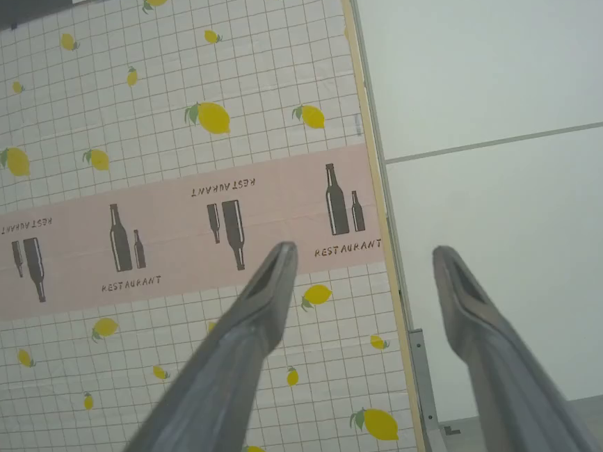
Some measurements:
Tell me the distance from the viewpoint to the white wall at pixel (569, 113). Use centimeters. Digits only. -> 89
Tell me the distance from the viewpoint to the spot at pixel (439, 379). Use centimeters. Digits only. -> 99
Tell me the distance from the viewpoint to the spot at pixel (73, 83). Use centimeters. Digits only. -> 104
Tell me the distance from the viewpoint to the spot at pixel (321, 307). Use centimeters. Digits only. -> 89
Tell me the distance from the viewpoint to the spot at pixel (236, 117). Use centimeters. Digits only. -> 94
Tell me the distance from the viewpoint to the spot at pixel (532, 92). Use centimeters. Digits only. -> 92
